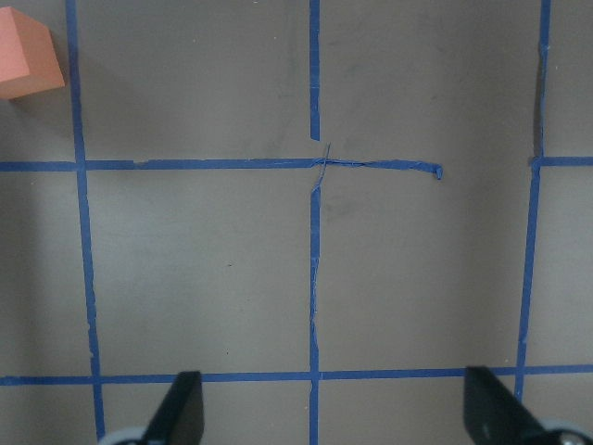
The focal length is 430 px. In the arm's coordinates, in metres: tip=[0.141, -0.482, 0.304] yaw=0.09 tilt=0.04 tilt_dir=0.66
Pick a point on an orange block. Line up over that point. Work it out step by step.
Orange block: at (30, 69)
Going straight down, the gripper lands at: (301, 254)
Gap right in the image ≈ -0.239 m
Gap up in the image ≈ 0.183 m
Image right, in the arm's axes = (cos(yaw), sin(yaw)) = (cos(0.09), sin(0.09)) = (0.996, 0.090)
Image up, in the arm's axes = (-sin(yaw), cos(yaw)) = (-0.090, 0.996)
Move = gap right × image right + gap up × image up = -0.239 × (0.996, 0.090) + 0.183 × (-0.090, 0.996) = (-0.255, 0.161) m
Target = tip + move = (0.141, -0.482) + (-0.255, 0.161) = (-0.114, -0.321) m
Distance to move = √((-0.255)² + 0.161²) = 0.302 m
Lined up before moving (within 0.02 m)? 0.302 ≥ 0.02, so no
